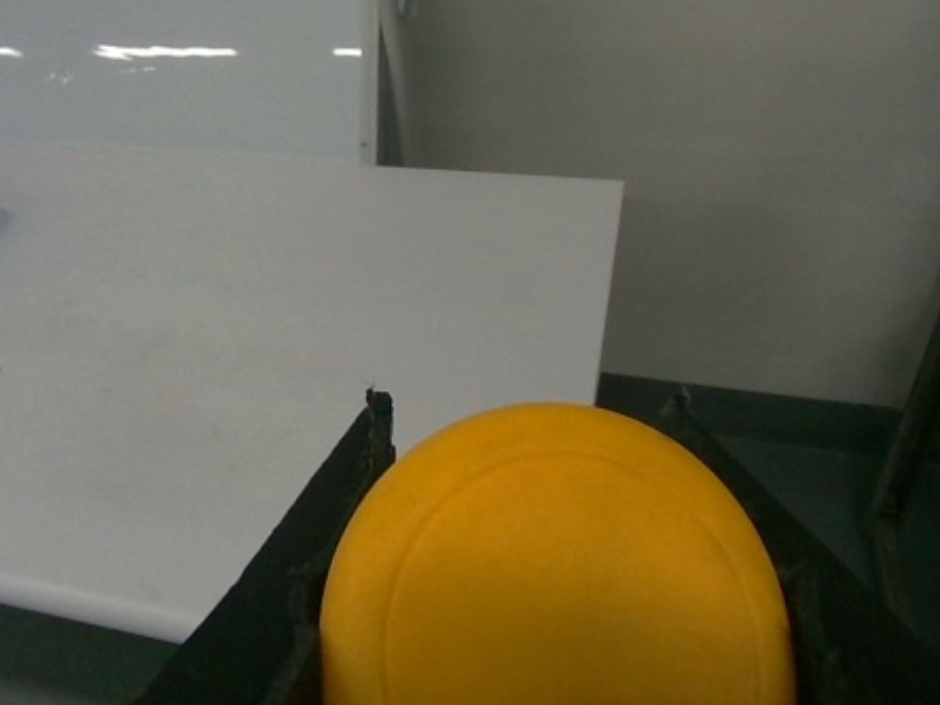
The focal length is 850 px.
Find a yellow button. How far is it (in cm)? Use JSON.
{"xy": [547, 570], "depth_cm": 6.6}
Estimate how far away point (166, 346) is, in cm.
66.6
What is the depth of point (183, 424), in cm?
59.9
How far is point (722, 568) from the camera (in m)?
0.069
